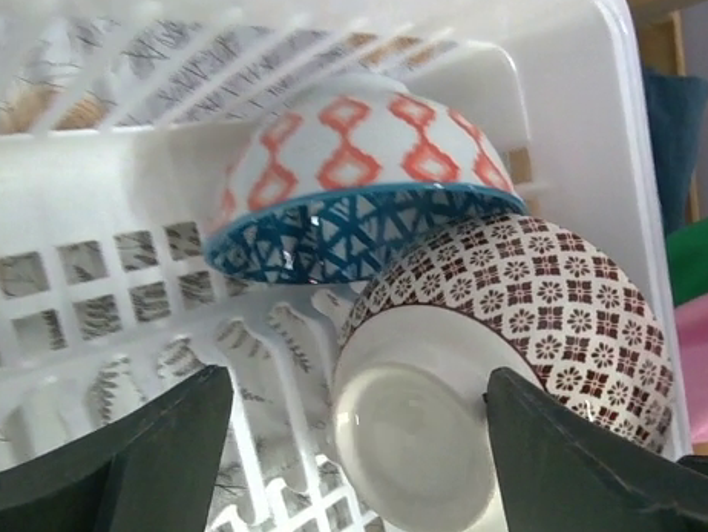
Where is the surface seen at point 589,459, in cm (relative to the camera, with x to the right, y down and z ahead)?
(3.5, 2.9, 8.6)

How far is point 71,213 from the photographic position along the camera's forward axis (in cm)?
20.8

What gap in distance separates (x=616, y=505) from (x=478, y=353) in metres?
0.085

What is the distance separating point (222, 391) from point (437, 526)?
0.227 ft

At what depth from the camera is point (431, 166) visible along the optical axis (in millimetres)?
174

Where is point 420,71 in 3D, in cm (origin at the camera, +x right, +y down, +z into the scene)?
(2.5, -7.3, 22.8)

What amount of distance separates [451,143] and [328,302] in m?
0.117

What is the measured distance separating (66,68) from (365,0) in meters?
0.123

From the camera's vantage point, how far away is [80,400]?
0.674 ft

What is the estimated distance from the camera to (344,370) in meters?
0.177

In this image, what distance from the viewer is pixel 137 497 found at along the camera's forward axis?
0.089m

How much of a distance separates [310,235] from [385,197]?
1.49 inches

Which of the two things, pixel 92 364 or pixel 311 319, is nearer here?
pixel 92 364

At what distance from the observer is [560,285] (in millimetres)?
168

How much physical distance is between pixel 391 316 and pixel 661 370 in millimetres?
80

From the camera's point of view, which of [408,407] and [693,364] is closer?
[408,407]

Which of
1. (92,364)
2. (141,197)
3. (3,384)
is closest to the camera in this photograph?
(3,384)

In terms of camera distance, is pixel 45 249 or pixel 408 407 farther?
pixel 45 249

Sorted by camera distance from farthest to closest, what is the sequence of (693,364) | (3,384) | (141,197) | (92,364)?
(693,364) > (141,197) > (92,364) > (3,384)

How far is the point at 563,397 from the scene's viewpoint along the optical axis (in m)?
0.153

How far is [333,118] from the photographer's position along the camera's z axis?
0.183 meters

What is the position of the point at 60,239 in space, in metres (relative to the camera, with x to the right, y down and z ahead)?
(-0.100, -0.009, 0.205)

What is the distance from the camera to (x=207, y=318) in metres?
0.243
